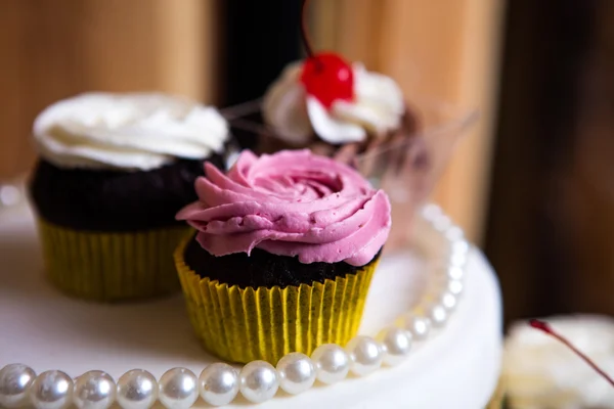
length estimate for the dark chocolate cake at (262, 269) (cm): 6.1
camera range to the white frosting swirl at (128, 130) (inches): 15.6
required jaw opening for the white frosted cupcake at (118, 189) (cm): 7.8
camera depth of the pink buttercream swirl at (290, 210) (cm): 35.0
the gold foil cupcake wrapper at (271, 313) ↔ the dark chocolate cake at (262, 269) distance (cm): 1.6
